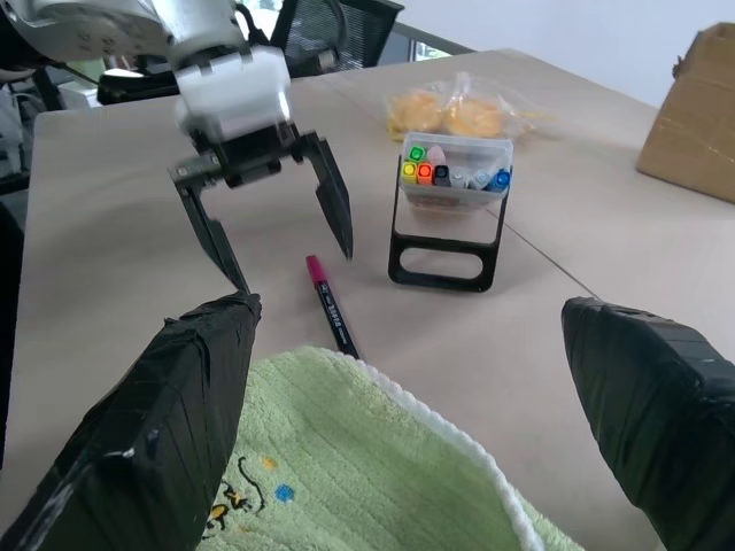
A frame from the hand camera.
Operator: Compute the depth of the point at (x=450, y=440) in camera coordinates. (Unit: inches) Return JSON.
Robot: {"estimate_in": 9.2}
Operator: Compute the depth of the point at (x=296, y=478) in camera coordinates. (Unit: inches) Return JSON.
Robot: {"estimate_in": 9.2}
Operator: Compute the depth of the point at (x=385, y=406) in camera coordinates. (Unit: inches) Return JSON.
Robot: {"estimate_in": 9.7}
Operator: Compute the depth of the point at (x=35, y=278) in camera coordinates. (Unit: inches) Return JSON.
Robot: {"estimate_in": 13.4}
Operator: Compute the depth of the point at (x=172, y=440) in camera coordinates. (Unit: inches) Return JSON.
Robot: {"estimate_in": 2.4}
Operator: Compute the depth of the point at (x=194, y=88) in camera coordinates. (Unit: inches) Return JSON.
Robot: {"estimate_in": 8.5}
